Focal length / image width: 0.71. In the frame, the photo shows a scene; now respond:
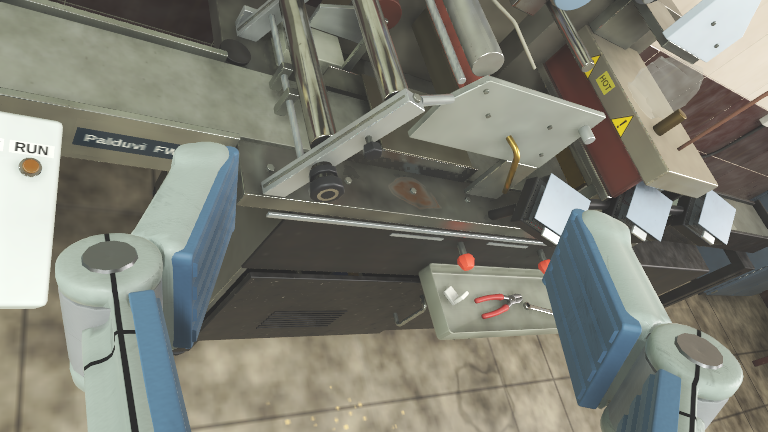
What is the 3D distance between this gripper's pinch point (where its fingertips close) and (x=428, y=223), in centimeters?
95.4

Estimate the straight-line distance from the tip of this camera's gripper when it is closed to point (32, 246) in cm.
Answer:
60.1

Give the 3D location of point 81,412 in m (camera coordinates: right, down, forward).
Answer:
(-0.672, 0.437, 1.225)

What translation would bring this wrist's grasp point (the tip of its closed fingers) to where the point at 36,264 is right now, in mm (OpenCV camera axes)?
(-376, 47, 464)

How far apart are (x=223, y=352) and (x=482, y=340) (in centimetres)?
101.1

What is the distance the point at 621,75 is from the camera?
1.21 m

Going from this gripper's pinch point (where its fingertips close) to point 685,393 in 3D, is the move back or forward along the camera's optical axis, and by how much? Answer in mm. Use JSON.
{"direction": "back", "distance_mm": 42}

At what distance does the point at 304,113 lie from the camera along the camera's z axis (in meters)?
0.83

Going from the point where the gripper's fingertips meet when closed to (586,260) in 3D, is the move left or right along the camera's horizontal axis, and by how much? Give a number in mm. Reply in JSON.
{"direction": "right", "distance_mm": 39}

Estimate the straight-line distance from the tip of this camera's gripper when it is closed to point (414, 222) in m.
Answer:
0.93

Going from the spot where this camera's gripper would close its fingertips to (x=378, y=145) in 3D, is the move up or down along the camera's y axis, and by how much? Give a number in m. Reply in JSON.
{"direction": "up", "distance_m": 0.103}

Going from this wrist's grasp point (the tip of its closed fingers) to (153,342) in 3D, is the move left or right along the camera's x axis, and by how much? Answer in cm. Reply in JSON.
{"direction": "left", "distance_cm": 3.5}

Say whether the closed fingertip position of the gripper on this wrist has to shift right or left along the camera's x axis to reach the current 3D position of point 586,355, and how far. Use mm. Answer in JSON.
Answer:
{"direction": "right", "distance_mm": 35}

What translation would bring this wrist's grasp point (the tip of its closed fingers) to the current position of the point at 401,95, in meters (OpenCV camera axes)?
(0.020, -0.167, 0.617)

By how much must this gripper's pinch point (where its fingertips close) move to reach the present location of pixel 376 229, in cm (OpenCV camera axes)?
(-1.8, 2.1, 92.4)

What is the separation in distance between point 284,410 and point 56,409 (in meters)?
0.54

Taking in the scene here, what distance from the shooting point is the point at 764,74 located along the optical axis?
2.04 meters

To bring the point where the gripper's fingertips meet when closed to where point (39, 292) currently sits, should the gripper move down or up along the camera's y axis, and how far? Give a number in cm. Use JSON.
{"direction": "down", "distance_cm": 7.7}

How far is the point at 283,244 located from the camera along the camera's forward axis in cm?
101.3

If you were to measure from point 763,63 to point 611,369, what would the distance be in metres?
2.36
